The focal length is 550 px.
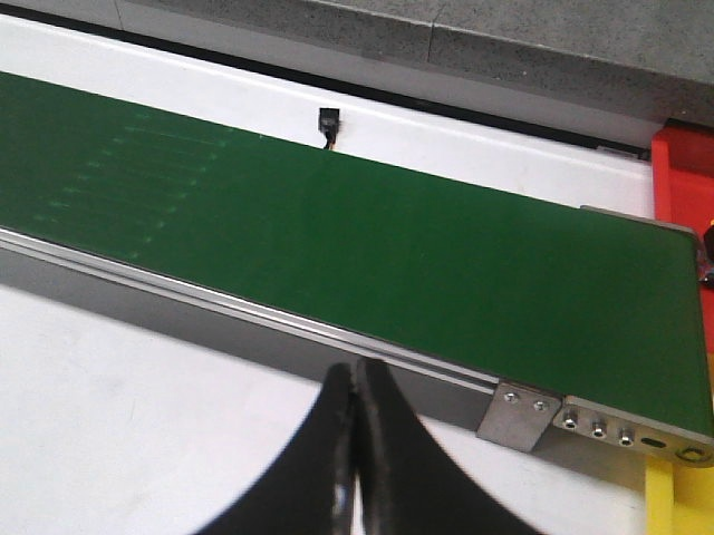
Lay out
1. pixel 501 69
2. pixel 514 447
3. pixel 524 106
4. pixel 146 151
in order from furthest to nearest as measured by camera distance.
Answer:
pixel 524 106 → pixel 501 69 → pixel 146 151 → pixel 514 447

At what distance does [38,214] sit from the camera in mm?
362

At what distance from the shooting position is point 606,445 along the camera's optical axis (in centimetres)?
34.2

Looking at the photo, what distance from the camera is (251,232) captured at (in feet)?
1.168

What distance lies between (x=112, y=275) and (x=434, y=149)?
316 mm

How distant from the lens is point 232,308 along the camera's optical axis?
12.89 inches

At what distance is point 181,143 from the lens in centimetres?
41.3

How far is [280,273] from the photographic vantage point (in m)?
0.334

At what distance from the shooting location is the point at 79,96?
0.448m

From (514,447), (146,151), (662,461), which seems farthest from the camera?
(146,151)

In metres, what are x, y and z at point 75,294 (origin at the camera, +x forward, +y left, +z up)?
(0.385, 0.193, -0.028)

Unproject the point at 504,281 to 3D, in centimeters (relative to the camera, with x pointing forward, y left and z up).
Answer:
(33.7, -9.3, -1.7)

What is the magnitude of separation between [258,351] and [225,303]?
49 millimetres

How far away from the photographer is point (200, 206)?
14.57 inches

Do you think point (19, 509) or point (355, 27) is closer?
point (19, 509)

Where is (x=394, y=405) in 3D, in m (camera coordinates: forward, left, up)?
(0.092, -0.007, -0.025)

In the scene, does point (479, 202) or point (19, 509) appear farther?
point (479, 202)

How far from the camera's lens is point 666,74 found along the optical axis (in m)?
0.457

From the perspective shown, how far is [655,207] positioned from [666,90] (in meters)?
0.104

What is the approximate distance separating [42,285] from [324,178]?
213 mm

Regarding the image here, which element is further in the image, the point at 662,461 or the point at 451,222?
the point at 451,222

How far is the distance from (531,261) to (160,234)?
0.237m

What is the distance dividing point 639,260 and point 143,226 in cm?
31.9
